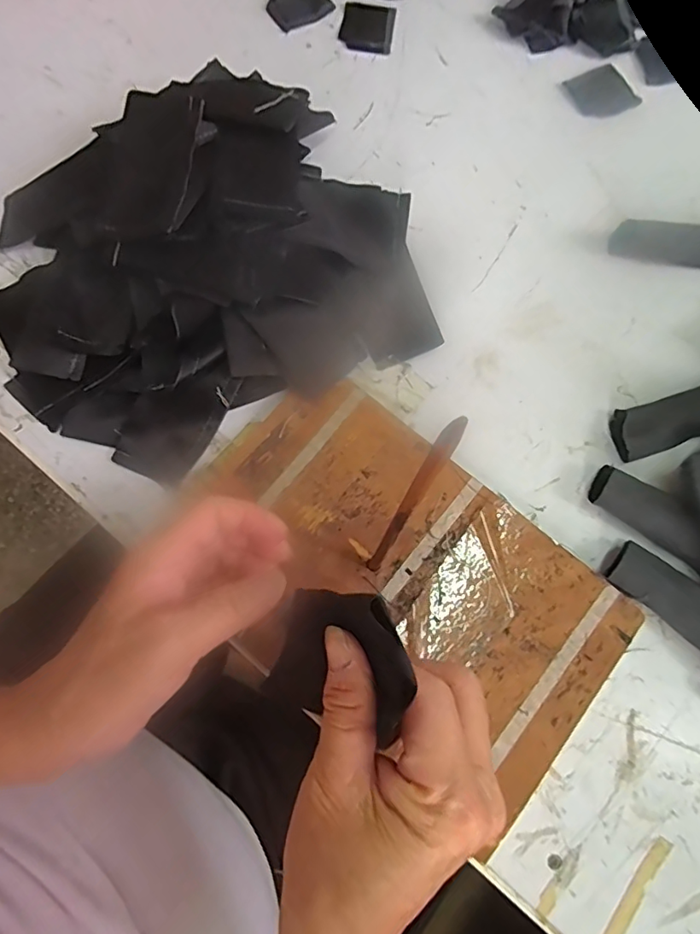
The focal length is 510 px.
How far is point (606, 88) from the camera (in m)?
0.453
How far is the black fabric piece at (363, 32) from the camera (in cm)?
46.6
